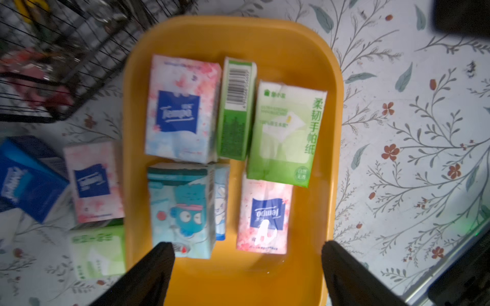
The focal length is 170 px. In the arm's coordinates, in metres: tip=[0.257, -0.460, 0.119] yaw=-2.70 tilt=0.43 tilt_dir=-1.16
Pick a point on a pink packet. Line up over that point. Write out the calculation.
Pink packet: at (266, 196)
Going straight down, the gripper lands at: (243, 205)
Gap right in the picture ≈ 0.023 m
Gap up in the picture ≈ 0.008 m
Picture right, in the arm's axes = (cos(yaw), sin(yaw)) = (cos(-2.70), sin(-2.70)) = (-0.904, -0.427)
Picture up, in the arm's axes = (-sin(yaw), cos(yaw)) = (0.427, -0.904)
Move = gap right × picture right + gap up × picture up = 0.023 × (-0.904, -0.427) + 0.008 × (0.427, -0.904) = (-0.017, -0.017) m
Target = tip + move = (0.257, -0.460) + (-0.017, -0.017) = (0.240, -0.477) m
Distance to move = √((-0.017)² + (-0.017)²) = 0.024 m
Lined up before moving (within 0.02 m)? 0.024 ≥ 0.02, so no
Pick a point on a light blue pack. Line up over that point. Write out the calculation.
Light blue pack: at (181, 184)
Going straight down, the gripper lands at: (243, 205)
Gap right in the picture ≈ -0.049 m
Gap up in the picture ≈ 0.025 m
Picture right, in the arm's axes = (cos(yaw), sin(yaw)) = (cos(-2.70), sin(-2.70)) = (-0.904, -0.427)
Picture up, in the arm's axes = (-sin(yaw), cos(yaw)) = (0.427, -0.904)
Move = gap right × picture right + gap up × picture up = -0.049 × (-0.904, -0.427) + 0.025 × (0.427, -0.904) = (0.055, -0.002) m
Target = tip + move = (0.257, -0.460) + (0.055, -0.002) = (0.312, -0.462) m
Distance to move = √(0.055² + (-0.002)²) = 0.055 m
Lined up before moving (within 0.02 m)? 0.055 ≥ 0.02, so no
